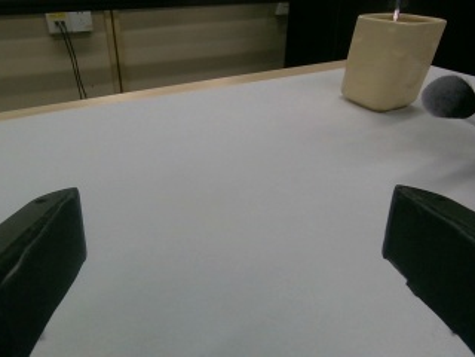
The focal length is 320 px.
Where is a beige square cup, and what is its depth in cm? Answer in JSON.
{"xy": [392, 45], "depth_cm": 37.9}
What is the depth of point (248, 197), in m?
0.277
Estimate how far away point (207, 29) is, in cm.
160.4
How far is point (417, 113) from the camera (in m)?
0.427
